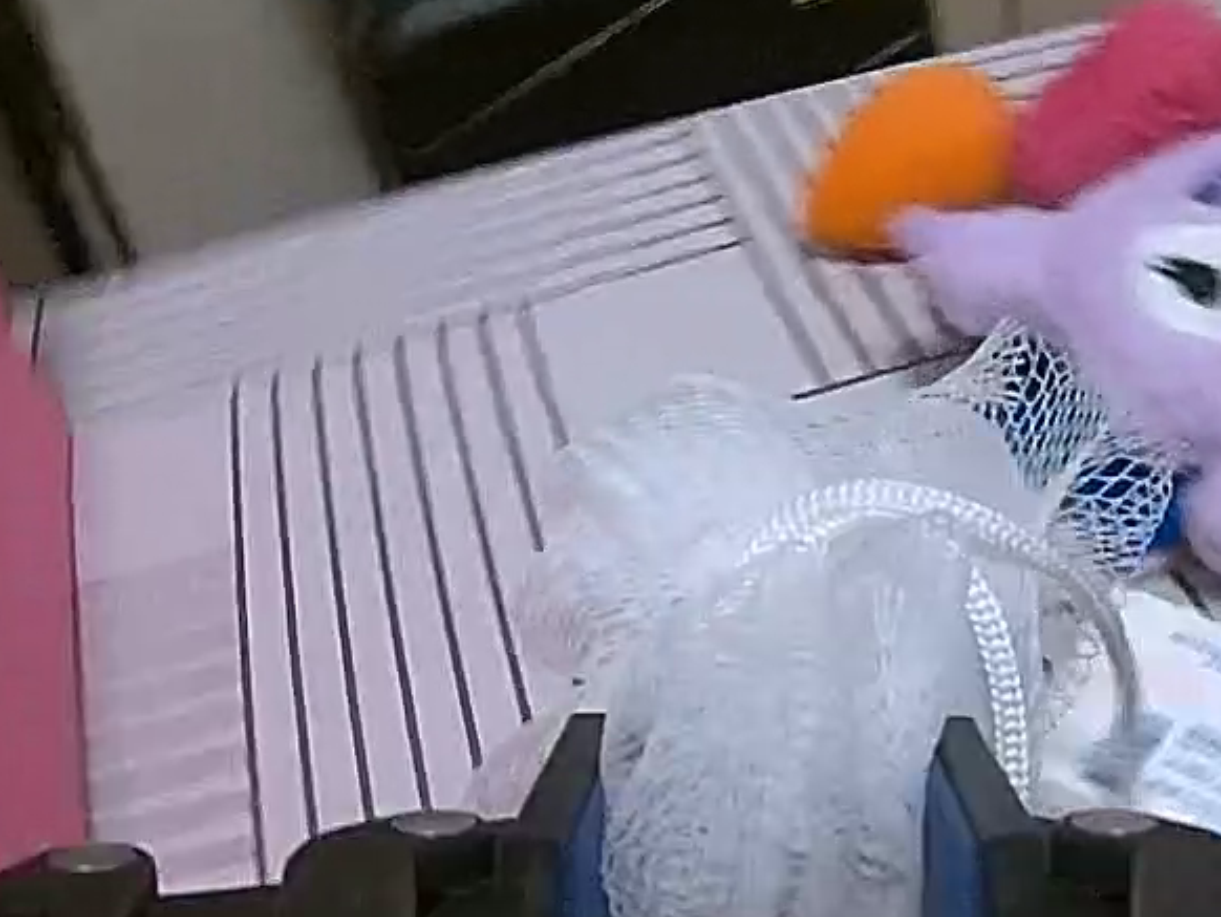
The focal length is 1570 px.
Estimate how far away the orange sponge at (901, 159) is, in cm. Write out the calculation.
Physical span ≈ 5.4 cm
Edge pixels: (797, 209), (1014, 107)
Span in the image = √((1014 − 797)² + (209 − 107)²) = 240 px
Distance = focal length × physical span / span in the image = 1570 × 5.4 / 240 = 35.3 cm
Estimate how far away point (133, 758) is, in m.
0.269
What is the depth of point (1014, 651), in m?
0.168
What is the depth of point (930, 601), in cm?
16.5
